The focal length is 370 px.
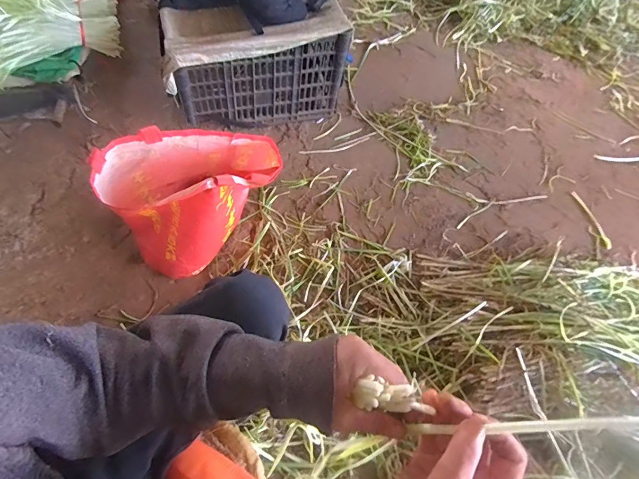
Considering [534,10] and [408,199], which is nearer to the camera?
[408,199]

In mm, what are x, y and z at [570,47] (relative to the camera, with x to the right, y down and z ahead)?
(1047, -808, 1665)

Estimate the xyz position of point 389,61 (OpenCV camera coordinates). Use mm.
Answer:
(267, -699, 1483)

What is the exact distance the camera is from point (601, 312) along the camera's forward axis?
0.935m

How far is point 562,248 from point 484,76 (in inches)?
30.74

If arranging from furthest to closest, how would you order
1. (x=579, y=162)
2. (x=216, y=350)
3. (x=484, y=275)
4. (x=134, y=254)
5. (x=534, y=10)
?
1. (x=534, y=10)
2. (x=579, y=162)
3. (x=484, y=275)
4. (x=134, y=254)
5. (x=216, y=350)

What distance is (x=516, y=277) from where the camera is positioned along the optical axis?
3.222 ft

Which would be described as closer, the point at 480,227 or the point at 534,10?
the point at 480,227

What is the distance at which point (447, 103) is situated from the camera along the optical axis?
4.532 feet

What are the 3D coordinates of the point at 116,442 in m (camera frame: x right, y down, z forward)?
(-0.200, 0.200, 0.345)

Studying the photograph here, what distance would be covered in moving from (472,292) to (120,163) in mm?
847

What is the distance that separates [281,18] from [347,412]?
1.017m

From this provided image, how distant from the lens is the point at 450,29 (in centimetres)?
163.7

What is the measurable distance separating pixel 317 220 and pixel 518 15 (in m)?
1.455

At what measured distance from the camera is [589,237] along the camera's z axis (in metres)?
1.136

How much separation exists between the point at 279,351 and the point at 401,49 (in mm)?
1533

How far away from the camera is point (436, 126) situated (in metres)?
1.298

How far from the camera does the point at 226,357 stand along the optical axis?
0.325m

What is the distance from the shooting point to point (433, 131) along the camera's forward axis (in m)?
1.281

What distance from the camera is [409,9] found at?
167.6cm

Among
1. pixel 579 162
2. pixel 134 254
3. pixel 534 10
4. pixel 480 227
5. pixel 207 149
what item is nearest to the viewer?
pixel 207 149

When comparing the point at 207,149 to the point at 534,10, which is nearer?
the point at 207,149

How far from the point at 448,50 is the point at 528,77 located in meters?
0.320
